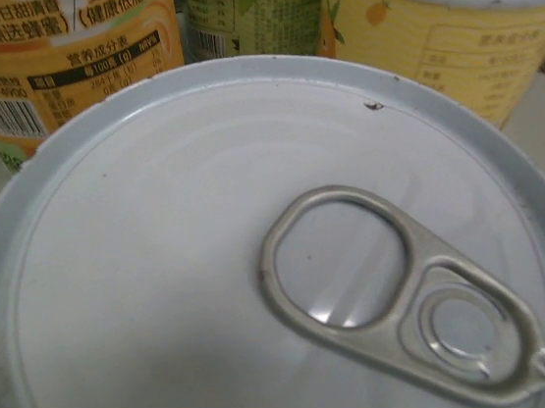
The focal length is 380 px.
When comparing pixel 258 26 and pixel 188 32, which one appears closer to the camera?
pixel 258 26

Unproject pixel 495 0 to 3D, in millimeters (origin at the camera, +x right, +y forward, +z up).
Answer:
(52, 88, 47)

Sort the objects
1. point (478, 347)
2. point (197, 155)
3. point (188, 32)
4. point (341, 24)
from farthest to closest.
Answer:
point (188, 32), point (341, 24), point (197, 155), point (478, 347)

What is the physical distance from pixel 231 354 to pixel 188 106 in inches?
2.52

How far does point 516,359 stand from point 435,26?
0.250 ft

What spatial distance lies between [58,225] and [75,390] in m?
0.033

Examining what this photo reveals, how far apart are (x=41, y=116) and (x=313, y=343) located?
0.307ft

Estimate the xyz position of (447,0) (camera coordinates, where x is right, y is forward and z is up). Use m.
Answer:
(0.041, 0.089, 0.048)

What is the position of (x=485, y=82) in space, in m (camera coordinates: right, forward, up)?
(0.059, 0.106, 0.034)

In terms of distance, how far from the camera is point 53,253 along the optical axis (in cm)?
7.3

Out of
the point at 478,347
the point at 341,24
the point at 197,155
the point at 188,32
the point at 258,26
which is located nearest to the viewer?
the point at 478,347

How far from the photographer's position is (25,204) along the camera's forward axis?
77 millimetres

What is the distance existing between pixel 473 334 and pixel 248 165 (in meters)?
0.055

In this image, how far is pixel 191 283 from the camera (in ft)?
0.230

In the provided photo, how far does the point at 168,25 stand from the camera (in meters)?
0.113

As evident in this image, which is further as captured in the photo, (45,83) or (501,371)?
(45,83)

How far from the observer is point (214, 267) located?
0.072m

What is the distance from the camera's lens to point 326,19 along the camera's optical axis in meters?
0.120

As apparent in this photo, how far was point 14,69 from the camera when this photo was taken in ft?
0.299

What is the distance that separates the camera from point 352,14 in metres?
0.106

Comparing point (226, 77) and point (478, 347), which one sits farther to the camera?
point (226, 77)

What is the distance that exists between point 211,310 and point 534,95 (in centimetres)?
17.0

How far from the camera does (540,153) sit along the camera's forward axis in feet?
0.469
